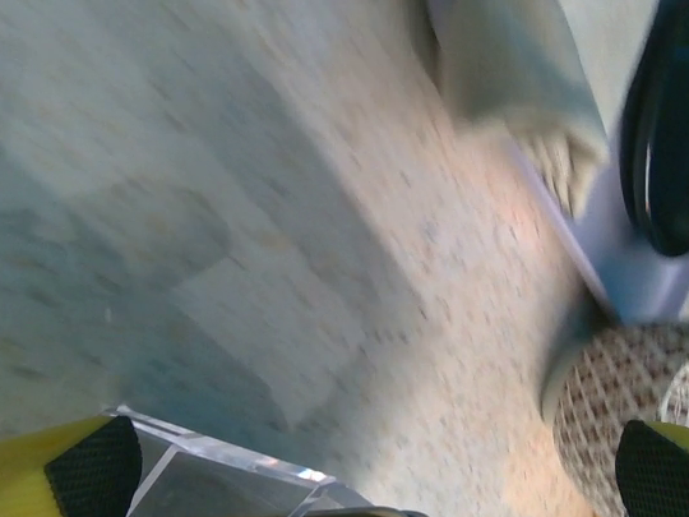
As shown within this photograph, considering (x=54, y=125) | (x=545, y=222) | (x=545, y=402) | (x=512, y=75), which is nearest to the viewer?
(x=54, y=125)

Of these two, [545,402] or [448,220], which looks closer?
[448,220]

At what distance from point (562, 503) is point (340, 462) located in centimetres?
21.6

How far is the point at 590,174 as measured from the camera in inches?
6.18

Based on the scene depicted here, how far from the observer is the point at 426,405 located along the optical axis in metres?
0.195

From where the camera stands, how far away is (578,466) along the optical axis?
0.219 metres

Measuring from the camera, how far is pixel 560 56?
0.417ft

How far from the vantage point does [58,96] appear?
0.099 meters

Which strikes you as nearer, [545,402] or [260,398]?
[260,398]

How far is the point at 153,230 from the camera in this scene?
0.116 metres

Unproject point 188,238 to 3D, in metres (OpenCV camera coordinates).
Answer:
(-0.037, -0.005, 0.121)

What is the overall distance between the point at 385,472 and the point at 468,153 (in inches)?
4.87

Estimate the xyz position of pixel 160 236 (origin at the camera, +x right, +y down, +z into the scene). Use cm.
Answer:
(-4.3, -0.5, 11.7)

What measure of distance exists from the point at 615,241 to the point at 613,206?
23 mm

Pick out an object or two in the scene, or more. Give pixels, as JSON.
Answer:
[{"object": "clear slotted plastic tray", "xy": [236, 457]}]

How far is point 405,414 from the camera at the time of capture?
0.188 meters

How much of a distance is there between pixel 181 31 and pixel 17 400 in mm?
86

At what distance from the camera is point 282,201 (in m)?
0.134
